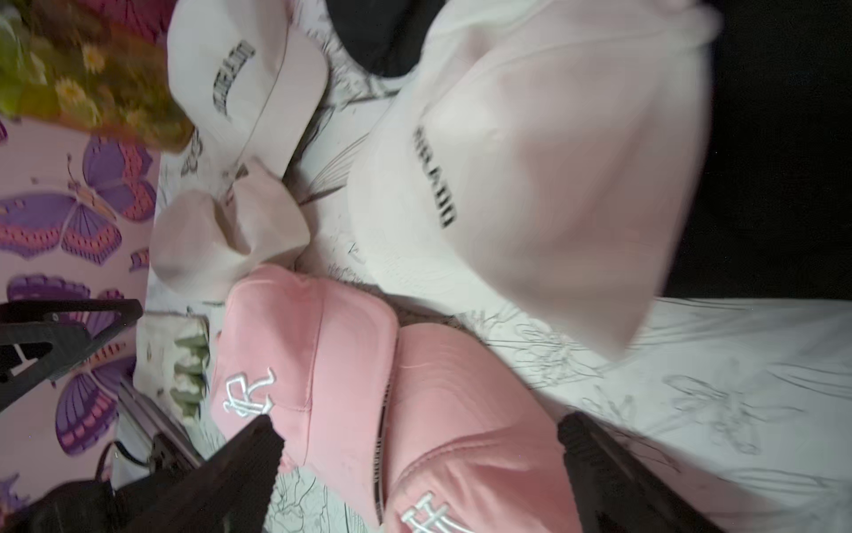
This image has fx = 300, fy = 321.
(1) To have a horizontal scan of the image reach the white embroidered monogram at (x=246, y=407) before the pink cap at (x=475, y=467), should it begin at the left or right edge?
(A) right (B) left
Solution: B
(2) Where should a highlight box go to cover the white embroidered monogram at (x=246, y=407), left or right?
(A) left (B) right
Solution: A
